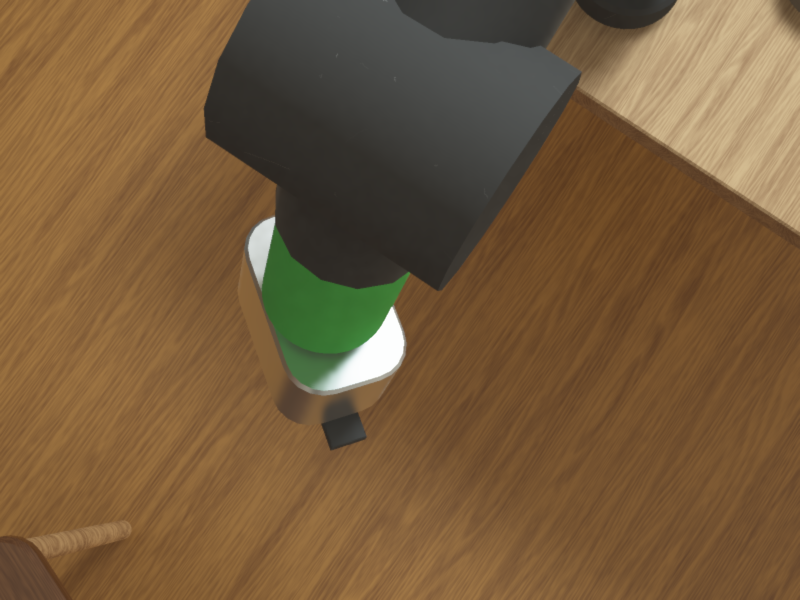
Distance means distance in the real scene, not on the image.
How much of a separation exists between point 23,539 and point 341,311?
881mm

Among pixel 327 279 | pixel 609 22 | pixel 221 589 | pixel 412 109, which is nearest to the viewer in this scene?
pixel 412 109

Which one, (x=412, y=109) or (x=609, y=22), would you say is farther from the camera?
(x=609, y=22)

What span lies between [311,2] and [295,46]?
1.3 cm

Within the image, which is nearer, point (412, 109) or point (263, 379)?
point (412, 109)

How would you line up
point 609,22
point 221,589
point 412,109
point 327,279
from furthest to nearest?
1. point 221,589
2. point 609,22
3. point 327,279
4. point 412,109

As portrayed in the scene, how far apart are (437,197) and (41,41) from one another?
5.187 ft

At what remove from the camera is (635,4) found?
890 mm

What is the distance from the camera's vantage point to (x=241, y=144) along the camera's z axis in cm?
30.6

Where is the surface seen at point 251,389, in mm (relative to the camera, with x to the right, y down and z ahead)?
(-224, 135, 1618)

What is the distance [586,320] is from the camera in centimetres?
163.6

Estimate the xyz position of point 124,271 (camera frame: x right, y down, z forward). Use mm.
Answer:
(-423, -44, 1645)

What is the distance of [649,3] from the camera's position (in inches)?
35.03

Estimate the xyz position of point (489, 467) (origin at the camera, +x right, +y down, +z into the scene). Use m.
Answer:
(0.134, 0.251, 1.601)

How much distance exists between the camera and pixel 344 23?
28.3 cm

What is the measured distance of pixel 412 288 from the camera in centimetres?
164.2

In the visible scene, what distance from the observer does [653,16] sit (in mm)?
901

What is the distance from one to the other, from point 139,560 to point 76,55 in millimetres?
792

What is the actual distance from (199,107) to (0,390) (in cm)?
53.0

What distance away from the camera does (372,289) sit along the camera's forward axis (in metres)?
0.380

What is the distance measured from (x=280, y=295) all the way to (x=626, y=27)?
60.4 cm

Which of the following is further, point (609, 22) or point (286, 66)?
point (609, 22)

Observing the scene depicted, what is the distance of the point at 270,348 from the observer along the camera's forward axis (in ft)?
1.494
